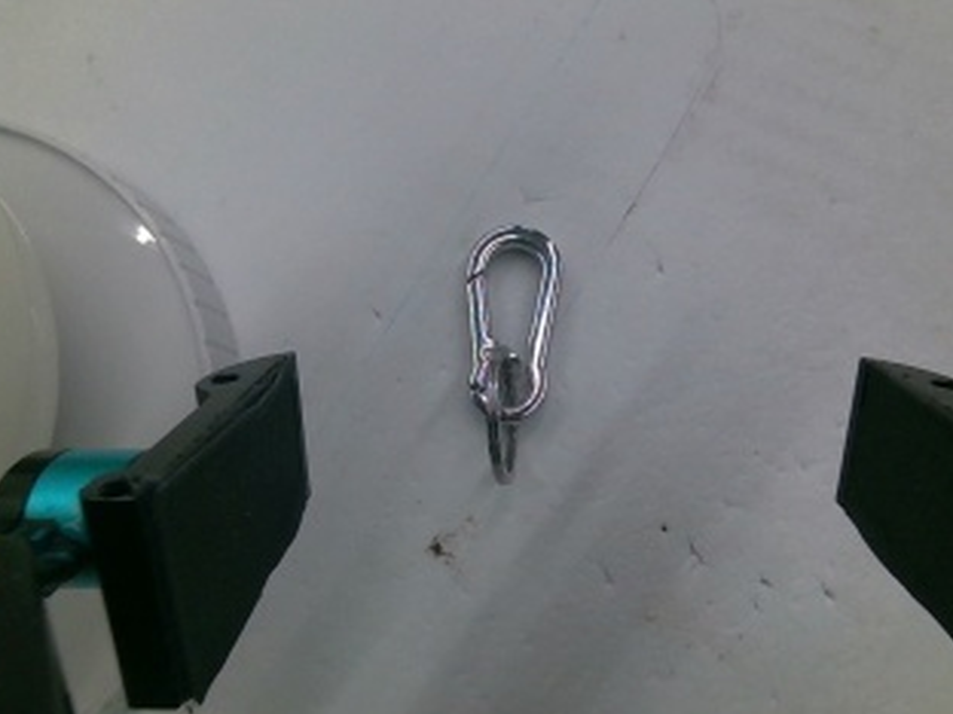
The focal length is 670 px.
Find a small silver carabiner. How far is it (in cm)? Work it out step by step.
Pixel: (496, 364)
Opposite edges: (514, 227), (514, 453)
Span in pixels = 453 − 227 = 226 px
True span ≈ 5.5 cm
Distance = focal length × true span ÷ span in pixels = 670 × 5.5 ÷ 226 = 16.3 cm
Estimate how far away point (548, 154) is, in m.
0.170
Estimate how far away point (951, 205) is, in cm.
16.4
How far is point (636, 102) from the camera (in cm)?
17.2
